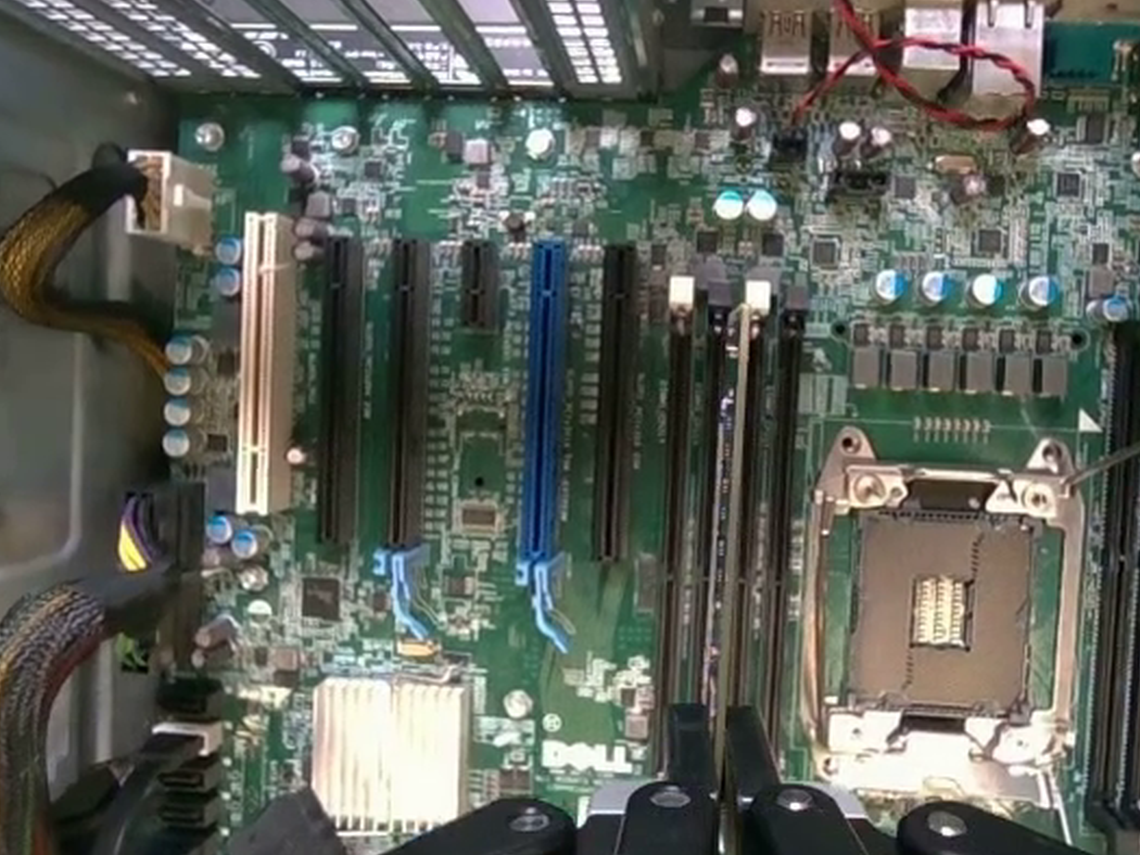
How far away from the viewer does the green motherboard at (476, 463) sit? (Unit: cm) about 25.4 cm
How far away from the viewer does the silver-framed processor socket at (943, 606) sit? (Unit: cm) about 24.4 cm
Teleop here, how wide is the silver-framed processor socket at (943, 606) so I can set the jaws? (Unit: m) about 0.078 m
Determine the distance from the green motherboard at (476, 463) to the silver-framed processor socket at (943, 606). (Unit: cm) about 14.2 cm
